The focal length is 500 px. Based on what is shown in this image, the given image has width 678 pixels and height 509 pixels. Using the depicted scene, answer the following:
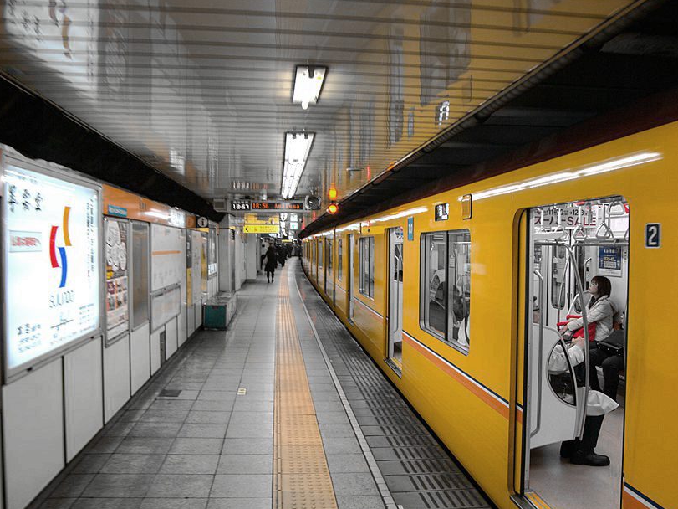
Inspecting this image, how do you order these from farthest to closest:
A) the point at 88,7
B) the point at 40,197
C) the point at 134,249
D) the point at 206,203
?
1. the point at 206,203
2. the point at 134,249
3. the point at 40,197
4. the point at 88,7

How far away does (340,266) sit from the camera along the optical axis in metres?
12.3

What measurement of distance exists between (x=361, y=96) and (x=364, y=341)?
20.2ft

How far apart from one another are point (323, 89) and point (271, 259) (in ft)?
66.4

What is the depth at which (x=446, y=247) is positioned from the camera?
473 cm

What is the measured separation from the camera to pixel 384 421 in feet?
17.5

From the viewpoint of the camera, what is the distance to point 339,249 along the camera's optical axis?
12366mm

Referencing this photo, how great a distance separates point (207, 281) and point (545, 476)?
869 cm

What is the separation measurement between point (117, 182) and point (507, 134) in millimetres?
5549

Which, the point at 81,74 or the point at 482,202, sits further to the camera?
the point at 482,202

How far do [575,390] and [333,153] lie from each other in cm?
315

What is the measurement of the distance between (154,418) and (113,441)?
2.17 ft

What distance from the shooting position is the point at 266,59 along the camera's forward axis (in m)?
2.66

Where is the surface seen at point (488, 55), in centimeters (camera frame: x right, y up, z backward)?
(71, 95, -237)

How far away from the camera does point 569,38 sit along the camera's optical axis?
2.12m

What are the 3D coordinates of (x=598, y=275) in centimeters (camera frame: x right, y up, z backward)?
(310, -24, -590)

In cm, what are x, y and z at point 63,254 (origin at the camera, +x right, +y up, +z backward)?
(-208, 0, -387)

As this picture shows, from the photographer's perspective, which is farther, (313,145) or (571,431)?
(313,145)

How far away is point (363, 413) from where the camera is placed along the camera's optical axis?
5559 mm

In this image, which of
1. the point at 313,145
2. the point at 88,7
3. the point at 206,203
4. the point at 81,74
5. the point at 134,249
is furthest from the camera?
the point at 206,203

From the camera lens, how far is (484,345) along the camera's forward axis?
12.2 feet

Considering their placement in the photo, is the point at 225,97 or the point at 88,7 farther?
the point at 225,97

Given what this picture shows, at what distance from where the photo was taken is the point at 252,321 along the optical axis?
469 inches
